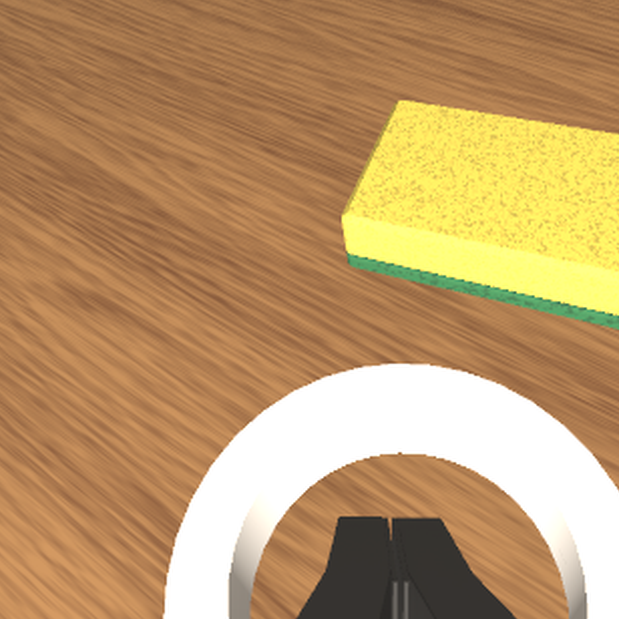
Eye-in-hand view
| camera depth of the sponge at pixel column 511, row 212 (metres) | 0.21 |
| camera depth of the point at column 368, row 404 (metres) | 0.18 |
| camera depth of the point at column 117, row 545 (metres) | 0.20 |
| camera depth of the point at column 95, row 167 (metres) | 0.28 |
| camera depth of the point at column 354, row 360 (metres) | 0.22 |
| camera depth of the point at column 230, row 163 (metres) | 0.27 |
